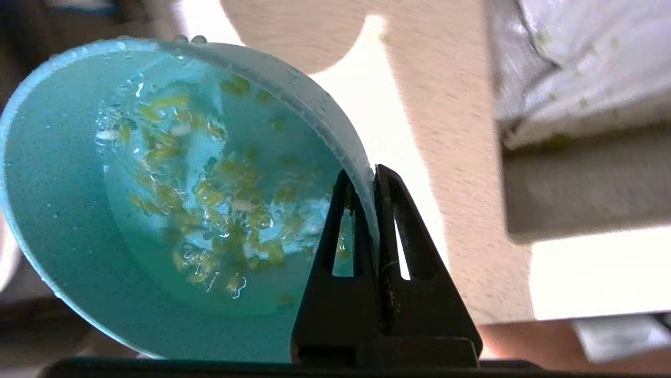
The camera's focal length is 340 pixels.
Looking at this photo, what's the depth of pixel (80, 265)? -> About 146 mm
how far away is pixel (531, 329) from the camera in this shot -> About 367 mm
Pixel (86, 161) — depth? -> About 143 mm
210 mm: is pixel (219, 230) farther than that from the camera? Yes or no? -> No
Now find how far pixel (482, 322) is from pixel (531, 329). -> About 52 mm
Looking from the camera, how much further away is pixel (482, 322) than pixel (172, 169)? -> About 217 mm
Depth estimate for pixel (111, 249), please. -> About 159 mm
